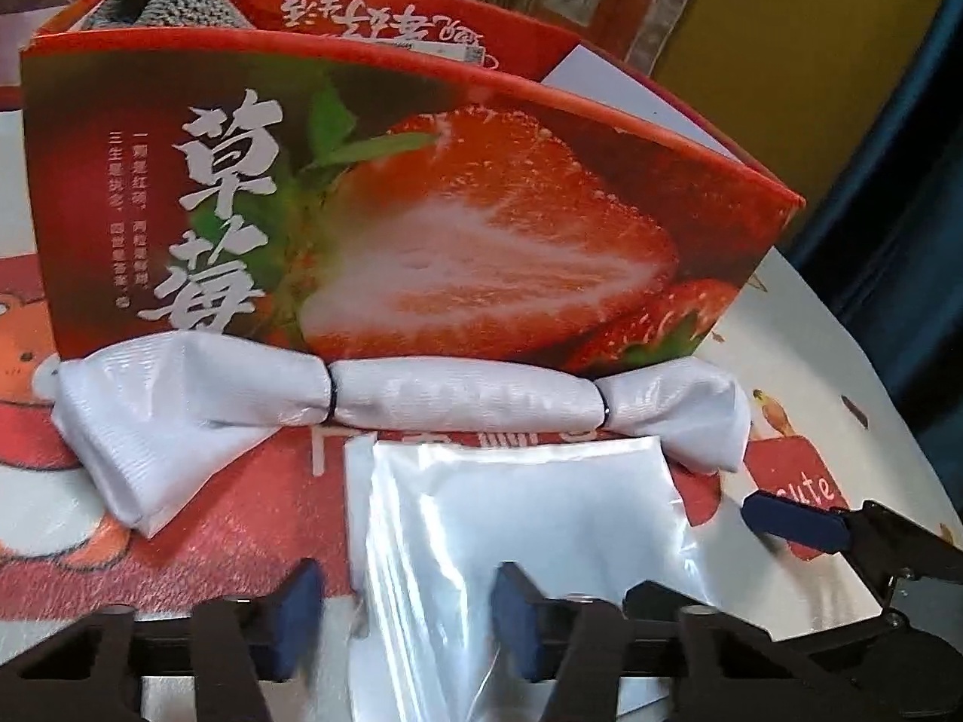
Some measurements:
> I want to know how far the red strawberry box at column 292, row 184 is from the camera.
About 0.145 meters
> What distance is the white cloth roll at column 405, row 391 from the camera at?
About 0.195 meters
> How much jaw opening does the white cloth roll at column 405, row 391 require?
About 0.027 meters
